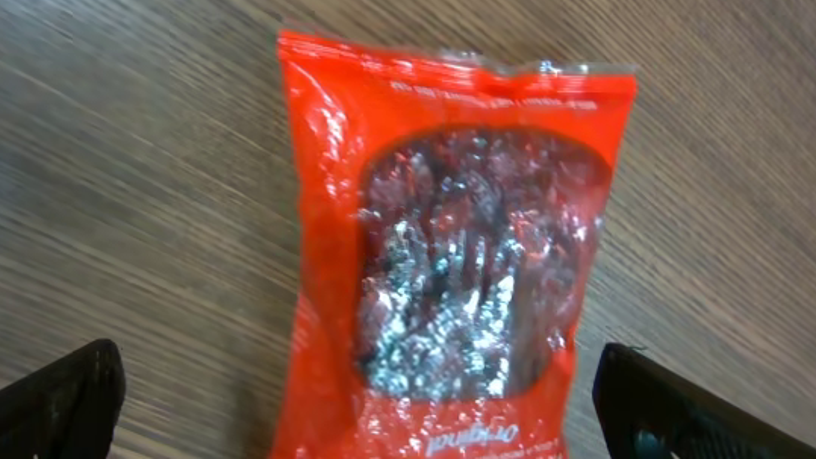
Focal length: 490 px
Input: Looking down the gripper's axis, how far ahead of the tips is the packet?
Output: 6.0 cm.
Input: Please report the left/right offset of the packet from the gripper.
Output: Right: 2.7 cm.
